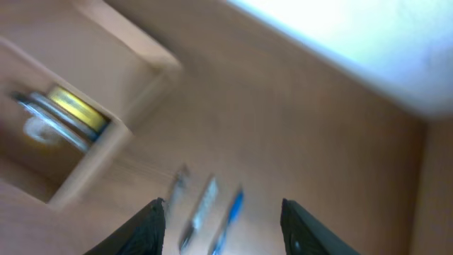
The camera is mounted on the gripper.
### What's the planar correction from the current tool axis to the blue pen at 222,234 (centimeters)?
0.5 to the left; 28.7 down

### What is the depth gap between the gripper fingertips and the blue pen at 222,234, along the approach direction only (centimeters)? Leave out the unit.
23.3

